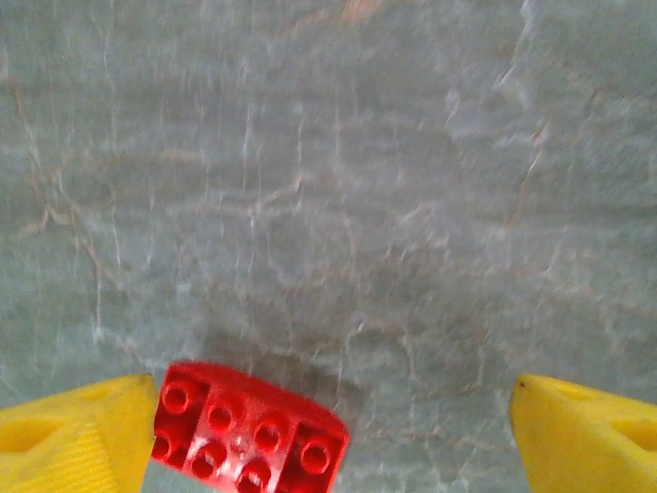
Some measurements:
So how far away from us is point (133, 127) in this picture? 6.4 inches
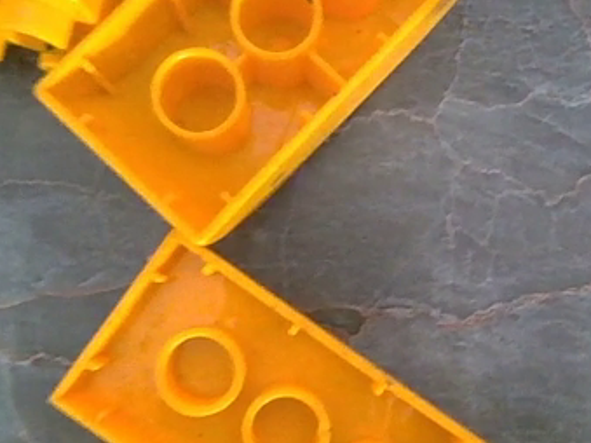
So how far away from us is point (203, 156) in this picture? 3.9 inches
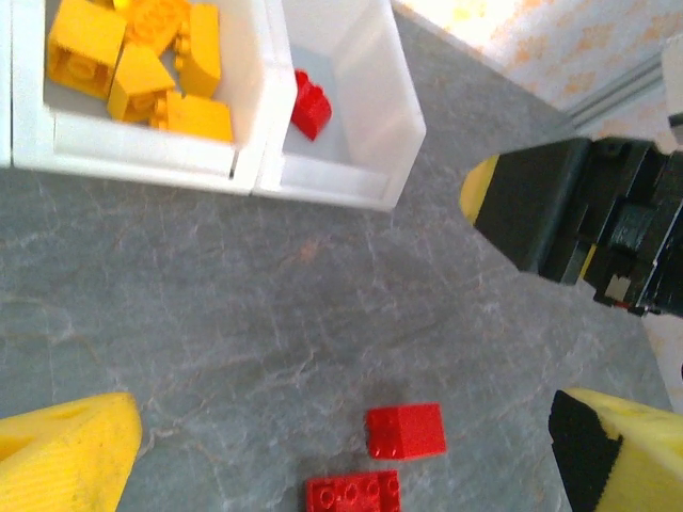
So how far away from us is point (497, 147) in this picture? 21.0 inches
